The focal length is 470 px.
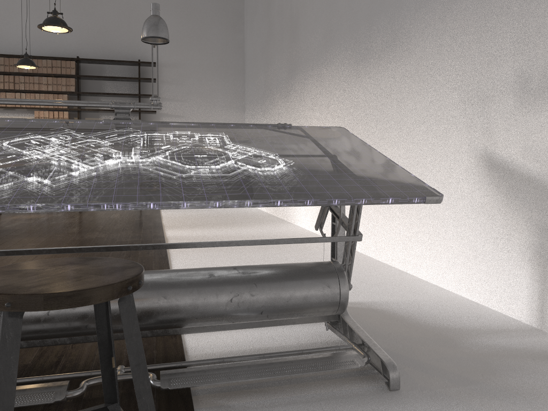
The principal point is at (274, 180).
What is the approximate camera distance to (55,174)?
145 centimetres

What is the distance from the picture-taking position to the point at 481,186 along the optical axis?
246cm

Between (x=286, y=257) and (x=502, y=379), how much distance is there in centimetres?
219

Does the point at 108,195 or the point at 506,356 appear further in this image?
the point at 506,356

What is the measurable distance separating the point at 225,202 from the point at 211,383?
551 millimetres

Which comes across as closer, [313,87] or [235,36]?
[313,87]

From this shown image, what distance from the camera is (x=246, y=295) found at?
1.60 m

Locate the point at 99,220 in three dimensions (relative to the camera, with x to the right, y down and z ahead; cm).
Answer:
(-221, 51, 598)

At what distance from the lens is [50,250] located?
4.74 ft

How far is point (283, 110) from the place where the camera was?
20.2ft

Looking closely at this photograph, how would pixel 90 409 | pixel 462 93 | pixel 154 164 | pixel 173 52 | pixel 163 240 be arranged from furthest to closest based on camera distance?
pixel 173 52 → pixel 163 240 → pixel 462 93 → pixel 154 164 → pixel 90 409

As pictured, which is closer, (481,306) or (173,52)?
(481,306)

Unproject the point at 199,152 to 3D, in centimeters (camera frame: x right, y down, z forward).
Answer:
(-28, -11, 178)

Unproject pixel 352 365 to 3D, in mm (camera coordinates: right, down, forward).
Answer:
(255, 603, 1544)

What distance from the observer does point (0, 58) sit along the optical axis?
745 cm

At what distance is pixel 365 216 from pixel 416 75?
124cm

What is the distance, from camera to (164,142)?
1858 mm

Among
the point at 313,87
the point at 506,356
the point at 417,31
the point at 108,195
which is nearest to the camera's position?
the point at 108,195

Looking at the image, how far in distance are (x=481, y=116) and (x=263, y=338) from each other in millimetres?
1570

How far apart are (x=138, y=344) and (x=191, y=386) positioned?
600mm

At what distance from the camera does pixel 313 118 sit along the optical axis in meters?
4.99

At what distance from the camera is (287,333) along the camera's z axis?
2.05 meters

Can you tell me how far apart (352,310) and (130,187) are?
4.62 feet
